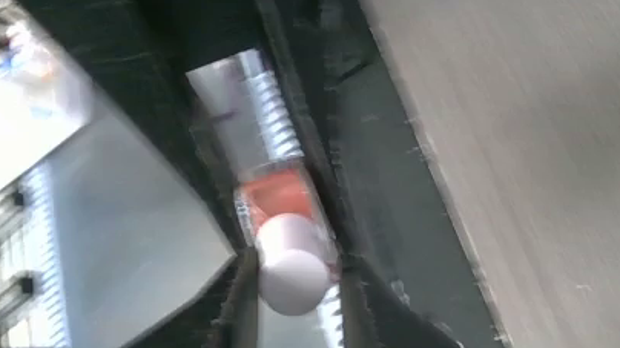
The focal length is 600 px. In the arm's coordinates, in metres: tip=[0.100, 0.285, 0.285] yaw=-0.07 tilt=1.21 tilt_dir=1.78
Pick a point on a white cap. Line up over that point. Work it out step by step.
White cap: at (296, 276)
Where the gripper would land: (569, 309)
Gap right in the image ~ 0.010 m, after correcting for the viewing angle (in raw pixels, the point is left of the landing spot)
Gap up in the image ~ -0.004 m
Image right, in the arm's axes = (cos(yaw), sin(yaw)) = (cos(-0.07), sin(-0.07)) = (0.998, -0.070)
Image up, in the arm's axes = (-sin(yaw), cos(yaw)) = (0.070, 0.998)
Move = gap right * image right + gap up * image up = 0.010 * (0.998, -0.070) + (-0.004) * (0.070, 0.998) = (0.010, -0.005) m
Goal = tip + move = (0.100, 0.285) + (0.010, -0.005) = (0.110, 0.280) m
Distance to move = sqrt(0.010**2 + (-0.005)**2) = 0.011 m
Lined up already (within 0.02 m)? 0.011 < 0.02, so yes
